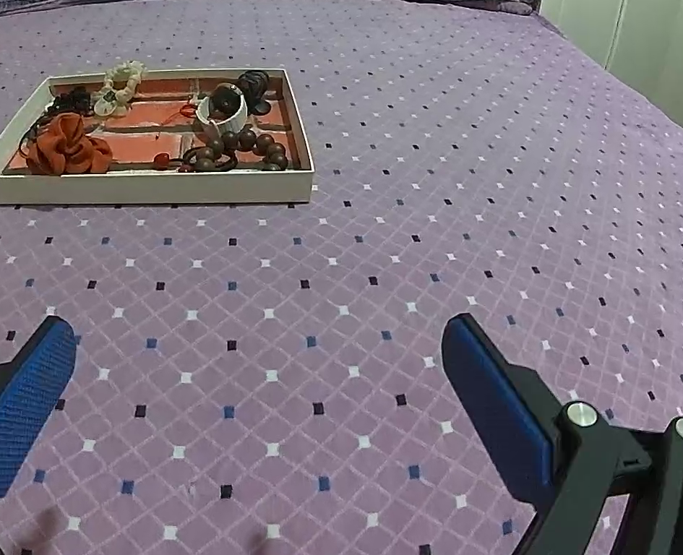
camera depth of the spot at pixel (195,545)	0.20 metres
the spot at pixel (512,48) distance from the spot at pixel (118,350)	0.98 metres
depth at the spot at pixel (149,37)	0.67 metres
more distant of the spot at pixel (118,350) / the spot at pixel (512,48)	the spot at pixel (512,48)
depth to the spot at pixel (342,25)	0.83 metres
the spot at pixel (194,266) or the spot at pixel (572,52) nearer camera	the spot at pixel (194,266)
